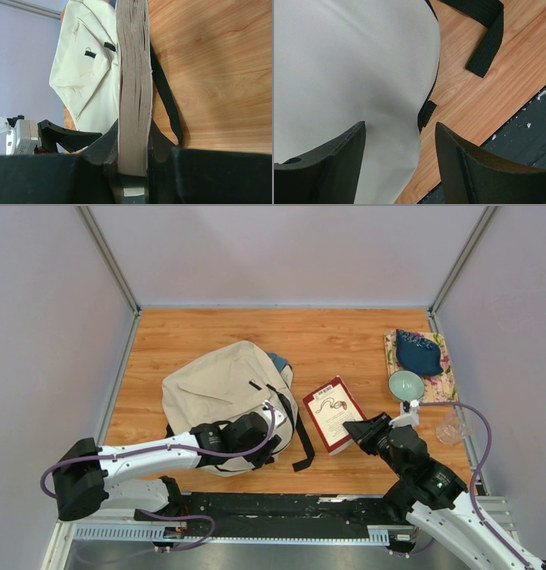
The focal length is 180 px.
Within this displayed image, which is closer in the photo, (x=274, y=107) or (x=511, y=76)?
(x=274, y=107)

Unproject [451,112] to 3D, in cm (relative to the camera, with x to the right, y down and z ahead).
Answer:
(4.8, 1.2, 21.8)

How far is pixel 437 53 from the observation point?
0.484 feet

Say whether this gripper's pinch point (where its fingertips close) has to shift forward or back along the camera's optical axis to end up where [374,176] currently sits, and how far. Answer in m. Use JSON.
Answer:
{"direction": "forward", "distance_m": 0.026}

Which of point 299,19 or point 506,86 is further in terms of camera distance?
point 506,86

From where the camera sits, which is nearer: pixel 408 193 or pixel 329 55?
pixel 329 55

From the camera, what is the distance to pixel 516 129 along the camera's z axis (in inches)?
8.88

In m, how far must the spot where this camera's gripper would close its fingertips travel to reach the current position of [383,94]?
0.029

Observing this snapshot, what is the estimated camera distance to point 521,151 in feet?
0.754

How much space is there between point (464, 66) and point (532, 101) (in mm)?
93

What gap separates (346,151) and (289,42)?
0.350 ft

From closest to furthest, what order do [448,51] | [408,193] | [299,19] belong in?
[299,19], [448,51], [408,193]

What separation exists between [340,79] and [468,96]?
14.2cm

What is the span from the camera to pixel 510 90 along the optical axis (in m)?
0.218

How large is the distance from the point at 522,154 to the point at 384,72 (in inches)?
7.91

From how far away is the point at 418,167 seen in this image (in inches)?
8.97

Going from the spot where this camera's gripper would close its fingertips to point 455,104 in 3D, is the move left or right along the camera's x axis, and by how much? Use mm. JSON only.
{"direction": "right", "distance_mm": 60}

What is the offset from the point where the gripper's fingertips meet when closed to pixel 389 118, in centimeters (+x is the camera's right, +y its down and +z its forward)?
(-1.0, -0.4, 1.0)

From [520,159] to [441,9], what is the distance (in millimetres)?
202

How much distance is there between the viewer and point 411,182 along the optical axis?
0.756ft

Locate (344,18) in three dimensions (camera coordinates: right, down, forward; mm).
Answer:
(-49, -62, 135)

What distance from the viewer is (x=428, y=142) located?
0.730 feet

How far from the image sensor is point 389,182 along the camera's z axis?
0.583 ft

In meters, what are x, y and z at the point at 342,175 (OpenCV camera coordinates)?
(-0.033, 0.036, 0.087)

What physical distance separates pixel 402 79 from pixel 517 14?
6.11 inches

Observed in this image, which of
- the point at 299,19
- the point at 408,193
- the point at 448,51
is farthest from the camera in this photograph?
the point at 408,193

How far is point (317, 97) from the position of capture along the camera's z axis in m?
0.148
